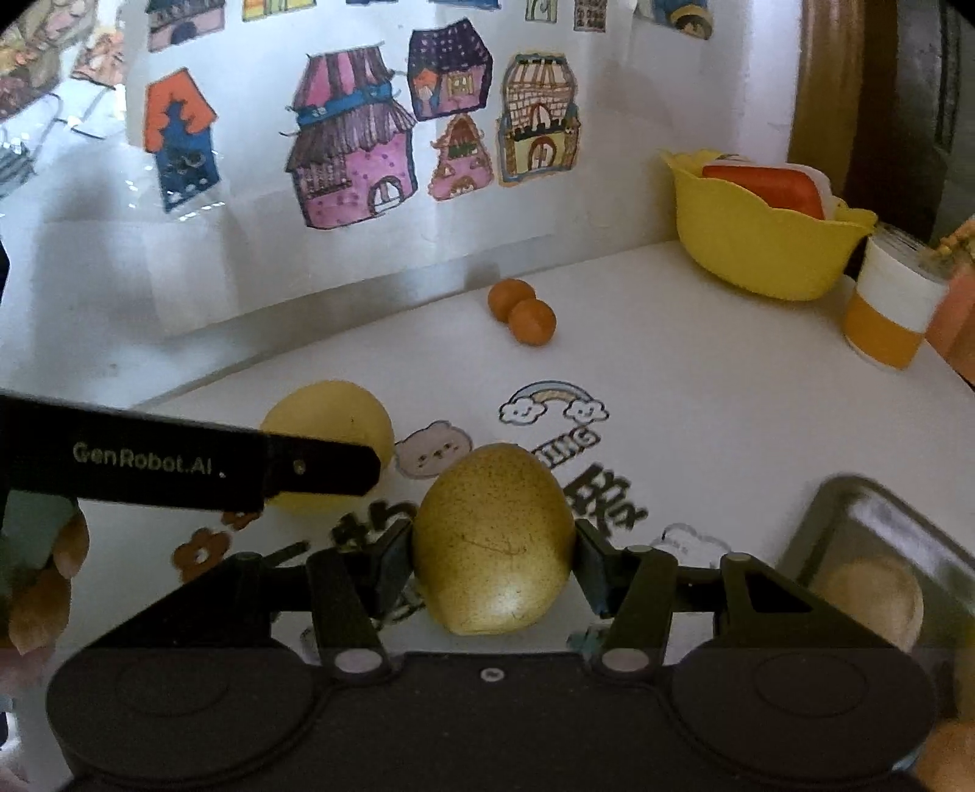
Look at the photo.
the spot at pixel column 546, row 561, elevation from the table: 58 mm.
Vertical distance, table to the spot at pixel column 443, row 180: 94 mm.
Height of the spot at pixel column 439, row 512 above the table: 63 mm.
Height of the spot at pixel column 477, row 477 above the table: 67 mm.
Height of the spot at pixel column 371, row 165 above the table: 113 mm.
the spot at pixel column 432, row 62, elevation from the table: 175 mm.
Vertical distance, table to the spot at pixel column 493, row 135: 121 mm.
